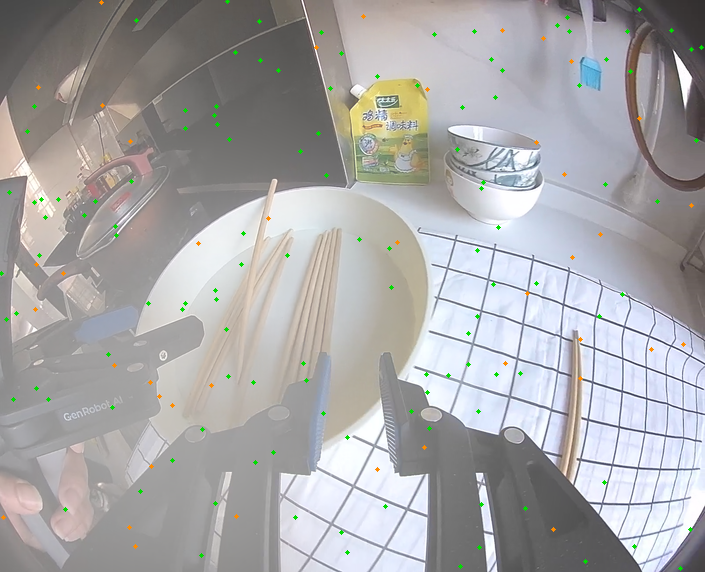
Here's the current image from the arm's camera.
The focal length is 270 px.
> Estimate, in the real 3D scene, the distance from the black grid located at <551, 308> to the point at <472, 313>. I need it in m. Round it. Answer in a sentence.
A string stretched from the black grid located at <551, 308> to the point at <472, 313> would measure 0.09 m.
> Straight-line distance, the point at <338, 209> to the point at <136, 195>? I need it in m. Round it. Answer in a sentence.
The 3D distance between the point at <338, 209> and the point at <136, 195> comes to 0.26 m.
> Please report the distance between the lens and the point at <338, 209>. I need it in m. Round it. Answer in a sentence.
The point at <338, 209> appears at a camera distance of 0.30 m.
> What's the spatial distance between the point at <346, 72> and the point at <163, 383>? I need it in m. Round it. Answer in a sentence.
The point at <346, 72> and the point at <163, 383> sit about 0.48 m from each other.
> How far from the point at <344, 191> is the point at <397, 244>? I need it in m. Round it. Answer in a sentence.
The 3D distance between the point at <397, 244> and the point at <344, 191> comes to 0.08 m.
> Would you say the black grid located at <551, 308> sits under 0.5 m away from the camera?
Yes
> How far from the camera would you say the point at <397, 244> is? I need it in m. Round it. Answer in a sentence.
The z-distance from the camera to the point at <397, 244> is 0.26 m.
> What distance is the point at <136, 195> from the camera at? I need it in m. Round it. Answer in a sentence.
Looking through the camera, the point at <136, 195> is about 0.25 m away.
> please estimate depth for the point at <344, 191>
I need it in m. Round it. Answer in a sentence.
The point at <344, 191> has a depth from the camera of 0.28 m.
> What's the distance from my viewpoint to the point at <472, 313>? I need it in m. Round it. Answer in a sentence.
The point at <472, 313> appears at a camera distance of 0.25 m.
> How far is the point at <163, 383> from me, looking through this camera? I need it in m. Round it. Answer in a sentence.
Looking through the camera, the point at <163, 383> is about 0.21 m away.
